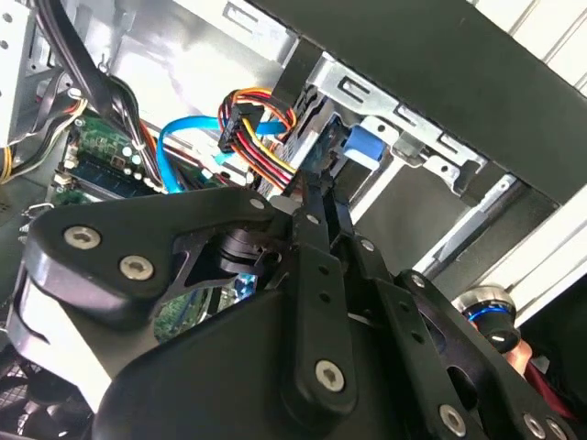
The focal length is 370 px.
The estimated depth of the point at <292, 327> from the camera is 7.2 centimetres.
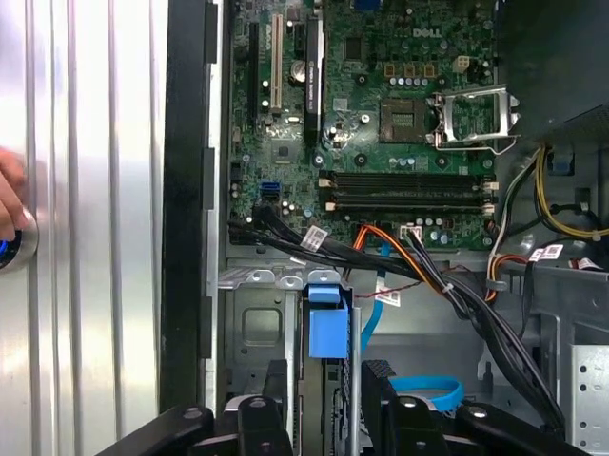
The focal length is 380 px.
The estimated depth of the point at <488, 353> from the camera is 30.6 centimetres.
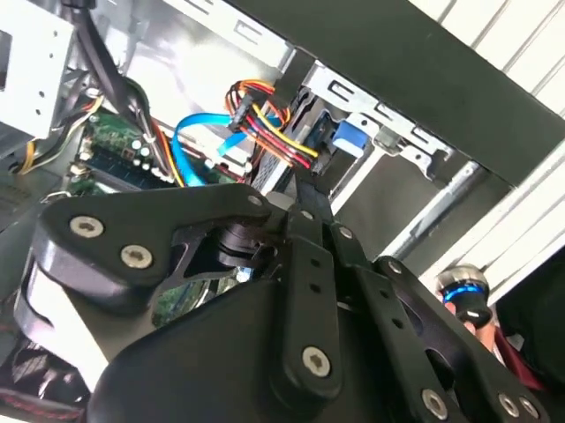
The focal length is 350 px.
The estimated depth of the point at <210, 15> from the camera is 14.1 centimetres.
